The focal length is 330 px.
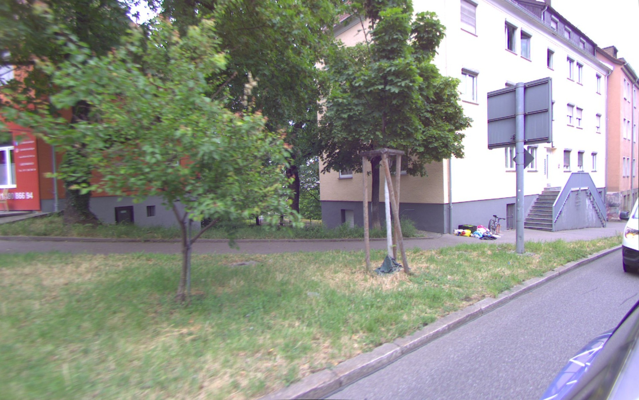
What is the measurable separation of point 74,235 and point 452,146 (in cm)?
1177

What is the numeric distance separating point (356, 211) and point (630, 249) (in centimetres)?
1068

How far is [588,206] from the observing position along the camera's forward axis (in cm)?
1861

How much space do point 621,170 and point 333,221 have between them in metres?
23.4

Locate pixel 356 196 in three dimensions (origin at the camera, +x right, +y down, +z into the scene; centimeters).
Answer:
(207, 4, 1643)

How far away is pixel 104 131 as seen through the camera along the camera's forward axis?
12.1ft

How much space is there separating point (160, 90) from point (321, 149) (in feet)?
32.7

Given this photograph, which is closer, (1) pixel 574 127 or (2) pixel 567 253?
(2) pixel 567 253

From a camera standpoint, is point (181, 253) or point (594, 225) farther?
point (594, 225)

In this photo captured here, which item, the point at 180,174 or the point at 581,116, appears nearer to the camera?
the point at 180,174

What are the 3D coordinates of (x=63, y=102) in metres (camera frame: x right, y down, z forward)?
(-2.34, -0.83, 3.07)

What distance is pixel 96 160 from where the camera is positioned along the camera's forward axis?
360 centimetres

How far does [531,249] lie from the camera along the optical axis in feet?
29.4

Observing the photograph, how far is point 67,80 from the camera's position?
9.65ft

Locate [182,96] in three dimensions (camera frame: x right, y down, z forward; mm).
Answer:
(-1209, -876, 3010)

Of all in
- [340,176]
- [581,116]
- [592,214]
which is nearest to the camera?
[340,176]

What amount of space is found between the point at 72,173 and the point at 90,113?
69 cm

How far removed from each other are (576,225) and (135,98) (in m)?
21.2

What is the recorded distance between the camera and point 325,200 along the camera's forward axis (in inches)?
733

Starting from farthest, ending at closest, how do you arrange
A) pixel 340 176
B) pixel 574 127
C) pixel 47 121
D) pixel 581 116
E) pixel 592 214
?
1. pixel 581 116
2. pixel 574 127
3. pixel 592 214
4. pixel 340 176
5. pixel 47 121

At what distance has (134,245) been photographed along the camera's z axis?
860 centimetres

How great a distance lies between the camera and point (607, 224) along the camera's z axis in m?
20.8

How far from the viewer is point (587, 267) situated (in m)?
7.46
